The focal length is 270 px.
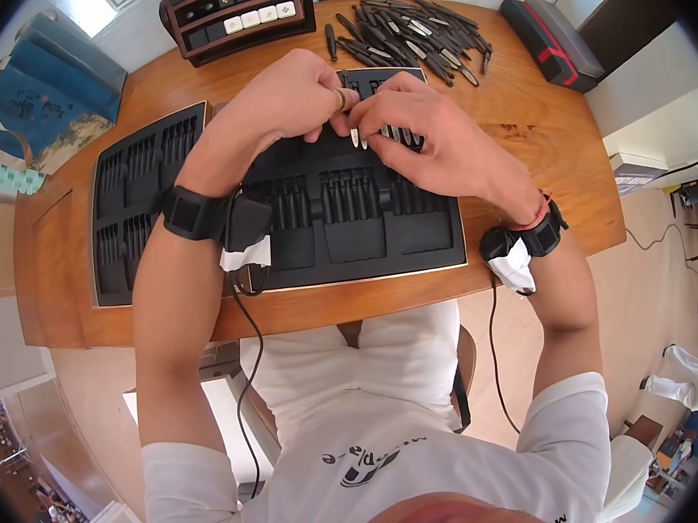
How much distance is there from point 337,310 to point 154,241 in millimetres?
192

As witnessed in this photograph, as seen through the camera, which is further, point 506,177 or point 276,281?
point 276,281

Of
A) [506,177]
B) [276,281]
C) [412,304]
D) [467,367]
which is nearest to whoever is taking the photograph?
[506,177]

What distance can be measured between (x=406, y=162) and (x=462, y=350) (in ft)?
1.566

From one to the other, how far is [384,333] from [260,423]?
363 millimetres

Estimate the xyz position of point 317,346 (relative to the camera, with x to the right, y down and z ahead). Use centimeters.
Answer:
(-5.8, 15.8, 47.5)

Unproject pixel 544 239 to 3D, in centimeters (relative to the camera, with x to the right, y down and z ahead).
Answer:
(18.8, -2.1, 20.6)

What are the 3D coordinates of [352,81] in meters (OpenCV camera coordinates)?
(0.005, -0.208, 0.259)

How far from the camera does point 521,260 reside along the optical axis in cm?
22.5

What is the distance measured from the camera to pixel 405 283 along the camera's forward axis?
0.914 feet

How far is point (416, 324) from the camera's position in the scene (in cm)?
47.4

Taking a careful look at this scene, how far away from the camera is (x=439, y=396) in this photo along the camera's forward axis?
0.445 metres

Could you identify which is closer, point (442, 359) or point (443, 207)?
point (443, 207)

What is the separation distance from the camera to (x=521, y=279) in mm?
236

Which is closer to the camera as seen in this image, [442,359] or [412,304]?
[412,304]

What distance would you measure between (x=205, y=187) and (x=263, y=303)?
0.483 ft

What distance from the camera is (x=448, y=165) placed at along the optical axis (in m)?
0.190

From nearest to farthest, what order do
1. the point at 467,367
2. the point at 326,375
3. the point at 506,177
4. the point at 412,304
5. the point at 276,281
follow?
1. the point at 506,177
2. the point at 276,281
3. the point at 412,304
4. the point at 326,375
5. the point at 467,367

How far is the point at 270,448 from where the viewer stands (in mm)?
490

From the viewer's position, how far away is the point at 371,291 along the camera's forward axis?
0.917 feet

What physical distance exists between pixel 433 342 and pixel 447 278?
225 millimetres

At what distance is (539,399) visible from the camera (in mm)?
204

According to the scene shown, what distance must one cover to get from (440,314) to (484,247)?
0.281m
